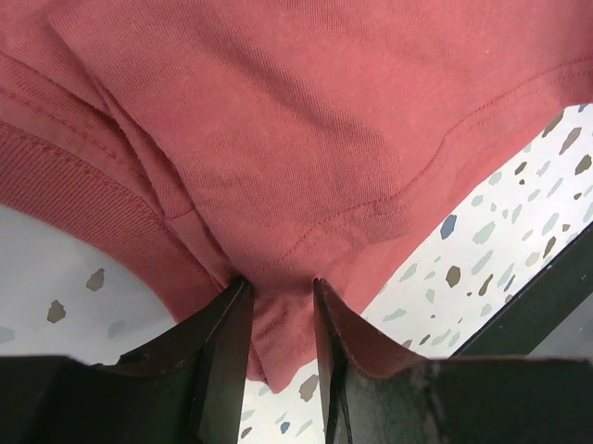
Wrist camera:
how far is it the spot at (511, 212) to the spot at (281, 400)
I need it in inches. Leave out the unit.
7

Let me know the depth of the spot at (246, 314). I need it in inches. Leave out the unit.
5

how far away is the spot at (338, 129) from the camera in this shot
I need it in inches. Leave out the unit.
5

What's the camera's distance to the spot at (281, 400)? I need it in inches. Leave out the unit.
8

